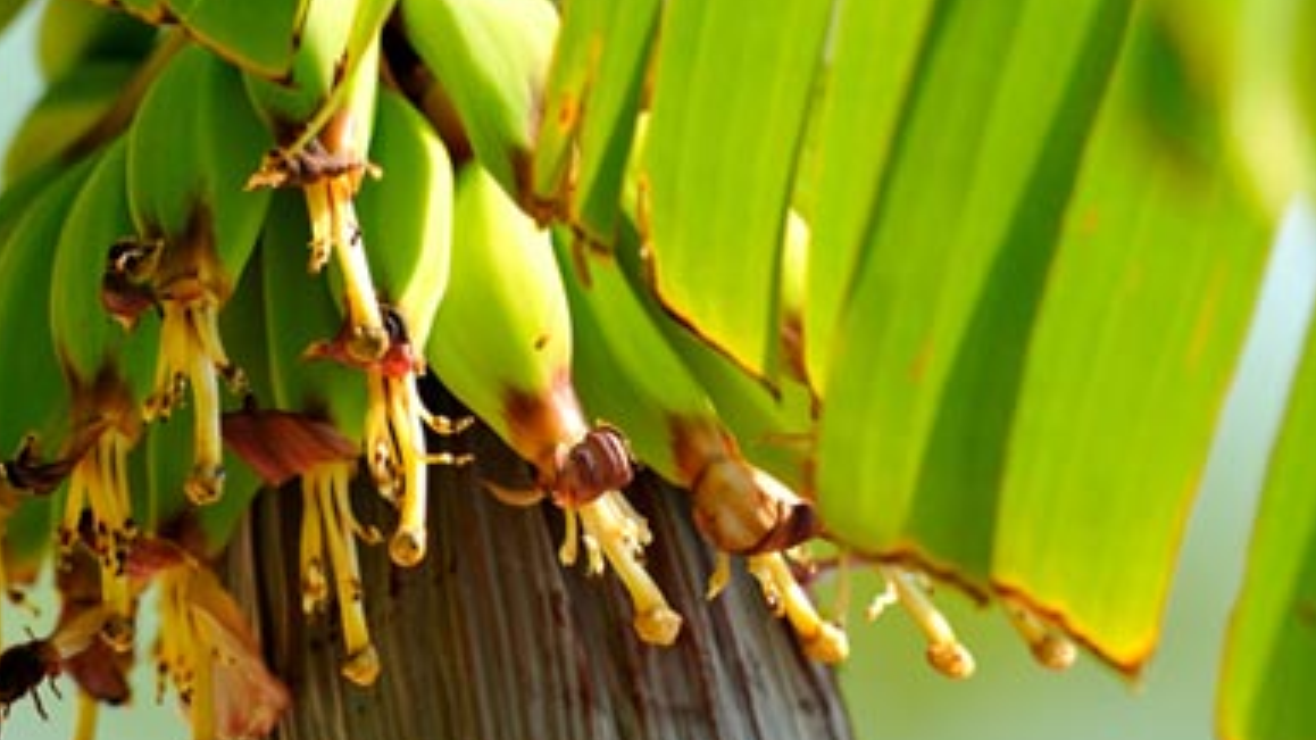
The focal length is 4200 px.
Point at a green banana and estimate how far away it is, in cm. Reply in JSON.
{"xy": [100, 380], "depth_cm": 62.0}
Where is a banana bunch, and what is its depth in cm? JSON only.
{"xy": [294, 363], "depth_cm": 62.8}
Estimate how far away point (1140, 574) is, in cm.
50.3
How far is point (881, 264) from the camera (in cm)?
52.2
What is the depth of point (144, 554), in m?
0.637
